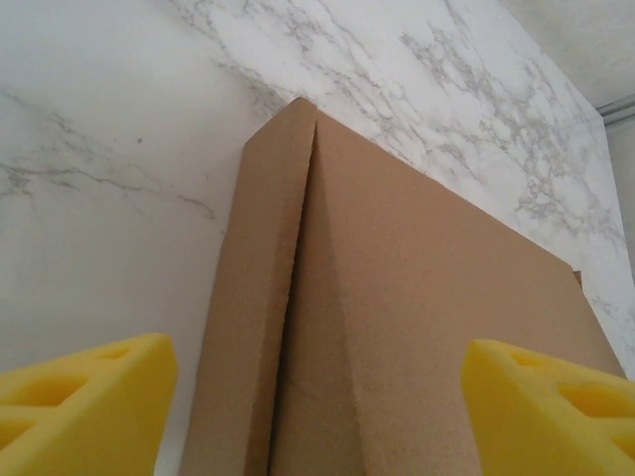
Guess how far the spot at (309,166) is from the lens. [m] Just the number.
0.148
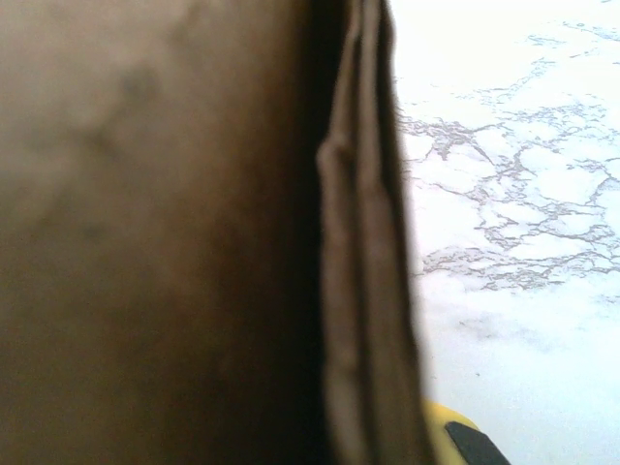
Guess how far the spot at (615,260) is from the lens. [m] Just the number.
0.189
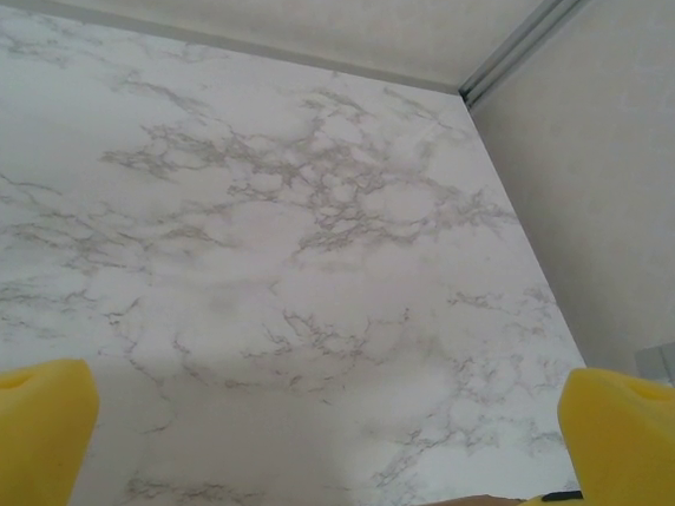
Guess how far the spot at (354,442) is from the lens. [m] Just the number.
0.406
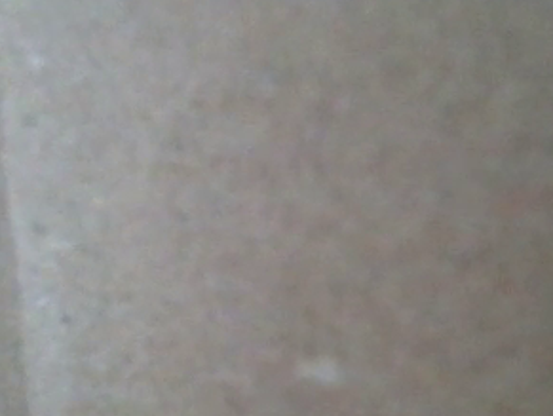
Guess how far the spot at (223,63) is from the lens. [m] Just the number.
0.044
